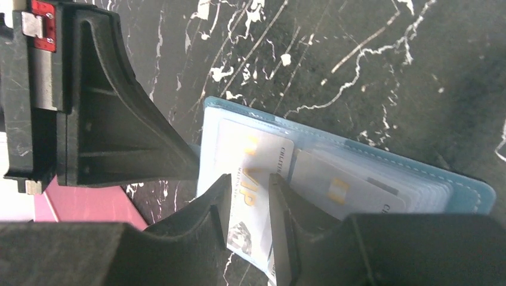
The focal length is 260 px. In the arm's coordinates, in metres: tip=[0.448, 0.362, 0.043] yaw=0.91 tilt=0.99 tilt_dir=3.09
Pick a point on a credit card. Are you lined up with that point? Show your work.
Credit card: at (250, 152)
Where the gripper would land if lowered straight down: (252, 172)
Offset right in the picture ~ -0.001 m
Offset up in the picture ~ 0.012 m
Picture right, in the arm's axes = (cos(yaw), sin(yaw)) = (cos(0.91), sin(0.91)) = (0.614, 0.790)
Picture up, in the arm's axes = (-sin(yaw), cos(yaw)) = (-0.790, 0.614)
Move = offset right * picture right + offset up * picture up = -0.001 * (0.614, 0.790) + 0.012 * (-0.790, 0.614) = (-0.010, 0.007) m
Goal = tip + move = (0.448, 0.362) + (-0.010, 0.007) = (0.438, 0.369) m
Distance to move = sqrt((-0.010)**2 + 0.007**2) = 0.012 m
Lined up (within 0.02 m)? 0.012 < 0.02, so yes
